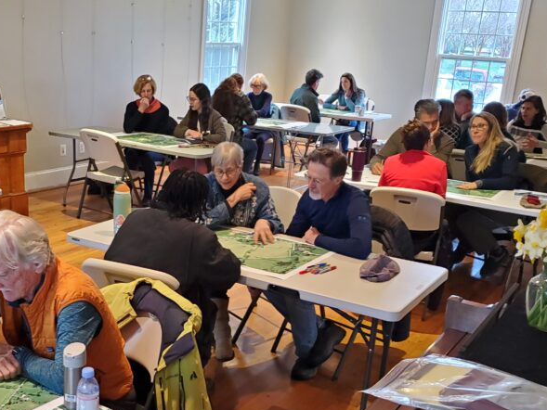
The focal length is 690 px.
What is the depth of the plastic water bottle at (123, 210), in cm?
329.1
